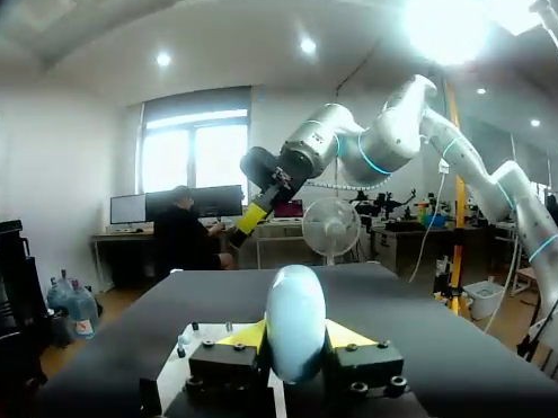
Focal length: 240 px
Please report how much more distance separates the camera from the spot at (123,321) than from the spot at (414,347).
Options: 10.2cm | 15.3cm
=> 10.2cm
Please compute the straight-line distance between the spot at (399,234) and the case at (295,318).
Options: 44.4cm | 84.5cm | 160.8cm
=> 160.8cm
Say whether the spot at (357,358) sits closer to the lens than the case at (295,318) does.
Options: Yes | No
=> Yes
How far is the spot at (357,358) from the spot at (414,347)?
Options: 143.4cm | 83.7cm | 48.9cm | 28.6cm
=> 28.6cm
Does the spot at (135,186) or the spot at (399,234) sit farther from the camera?
Options: the spot at (399,234) | the spot at (135,186)
=> the spot at (135,186)
Depth reading at the spot at (291,126)?
Options: 539.5cm | 282.3cm
=> 282.3cm
Is the separation between the spot at (118,118) and the camera under 100cm?
Options: No | Yes
=> No
Distance, the spot at (135,186) to the spot at (291,126)?
Options: 665.1cm | 380.0cm | 217.1cm
=> 217.1cm
